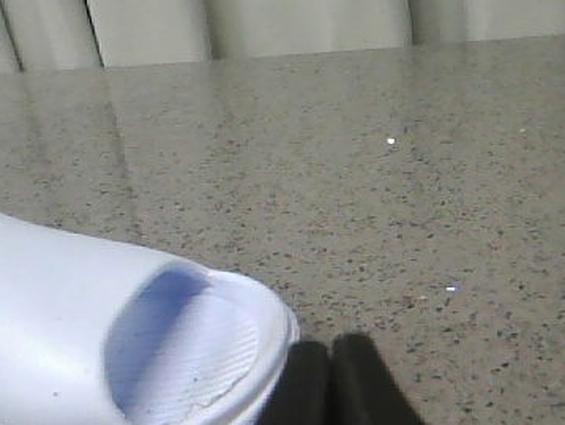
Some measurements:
> Depth order question: does the slipper @ (29, 376) come after the point at (379, 405) going away from the camera?
yes
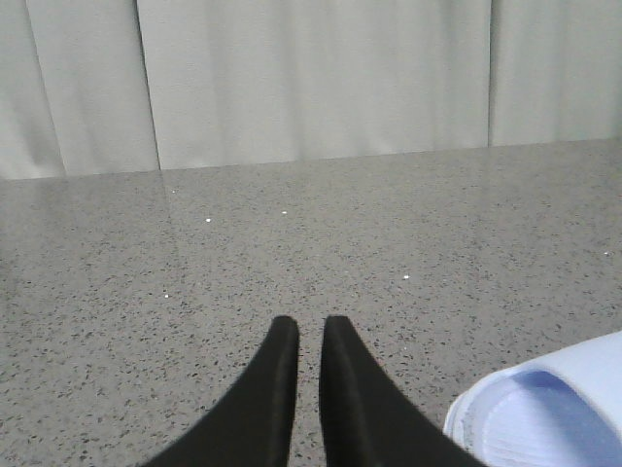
> Depth order question: does the slipper @ (544, 413) come after the point at (212, 137) going away from the camera?
no
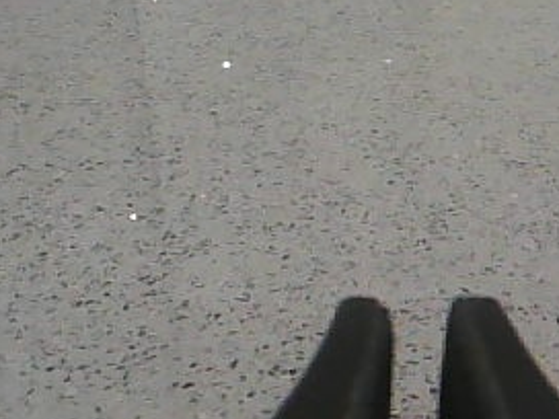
> Depth order question: does the point at (247, 95) come after the point at (342, 335) going away from the camera?
yes
